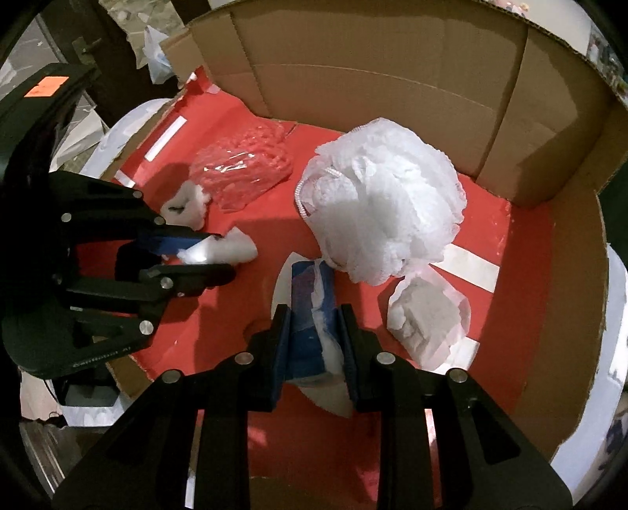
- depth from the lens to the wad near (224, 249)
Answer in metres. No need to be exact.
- around 0.14 metres
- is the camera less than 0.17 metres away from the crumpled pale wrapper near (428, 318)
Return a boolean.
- true
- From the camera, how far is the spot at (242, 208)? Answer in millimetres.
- around 183 millimetres
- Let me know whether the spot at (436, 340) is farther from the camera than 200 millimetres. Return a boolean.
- false
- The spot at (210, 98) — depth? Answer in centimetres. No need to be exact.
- around 21 centimetres
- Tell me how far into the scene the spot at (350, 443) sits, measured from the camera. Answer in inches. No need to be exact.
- around 4 inches
